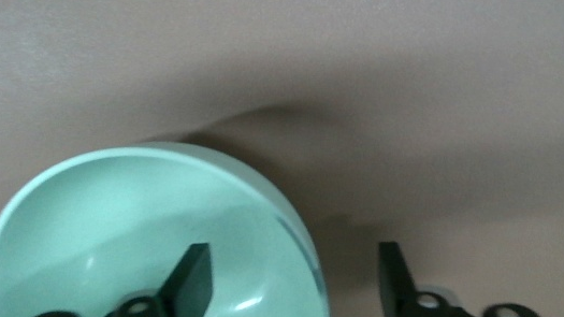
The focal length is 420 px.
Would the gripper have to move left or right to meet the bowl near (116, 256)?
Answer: left
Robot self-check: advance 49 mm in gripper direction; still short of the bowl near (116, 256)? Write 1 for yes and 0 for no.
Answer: 0
